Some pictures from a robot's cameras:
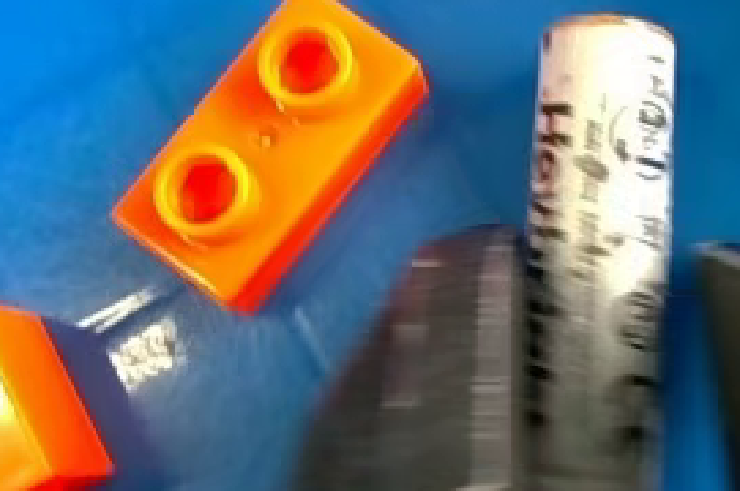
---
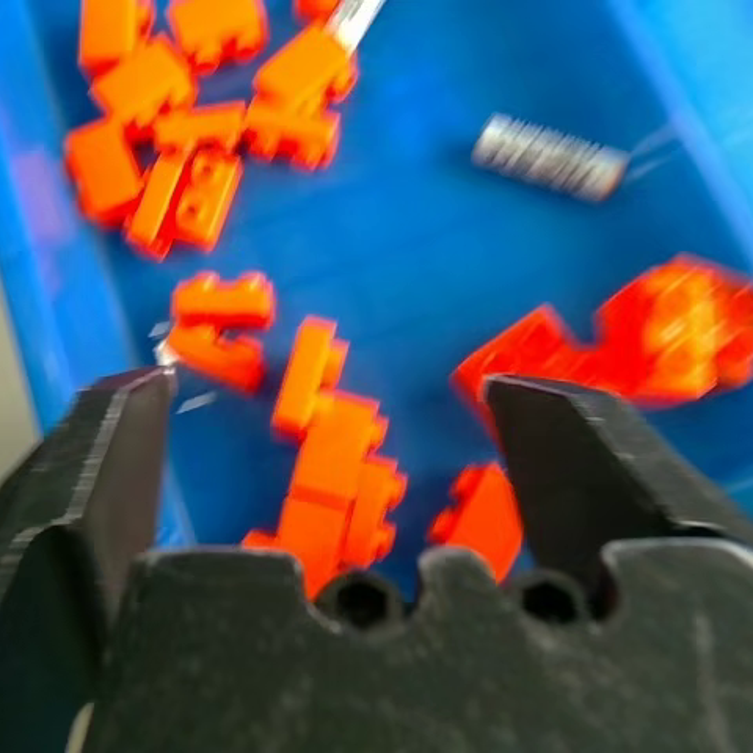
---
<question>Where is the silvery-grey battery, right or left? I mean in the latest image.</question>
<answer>right</answer>
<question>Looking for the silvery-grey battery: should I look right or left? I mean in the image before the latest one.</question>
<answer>right</answer>
